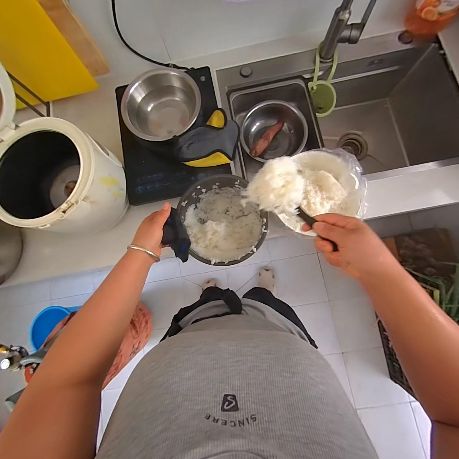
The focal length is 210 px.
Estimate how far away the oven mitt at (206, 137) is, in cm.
54.4
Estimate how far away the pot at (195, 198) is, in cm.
50.7
